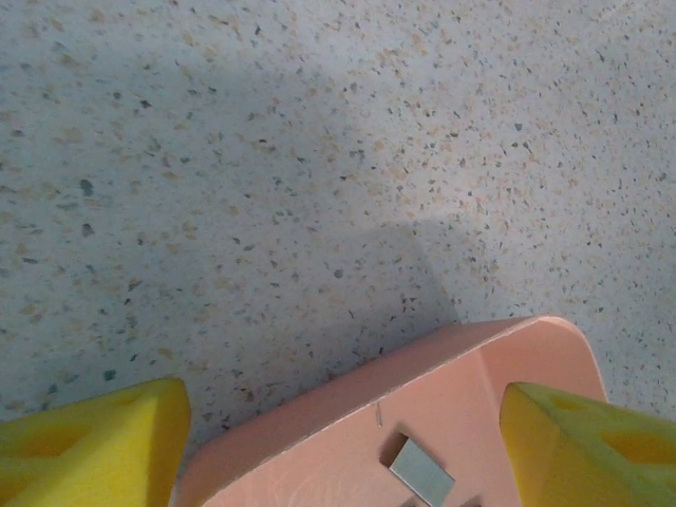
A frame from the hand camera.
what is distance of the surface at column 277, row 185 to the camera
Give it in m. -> 0.135
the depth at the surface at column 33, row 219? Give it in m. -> 0.107
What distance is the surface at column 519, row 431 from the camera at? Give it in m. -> 0.085
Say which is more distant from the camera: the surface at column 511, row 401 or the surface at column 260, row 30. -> surface at column 260, row 30
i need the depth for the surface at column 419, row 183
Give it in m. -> 0.159
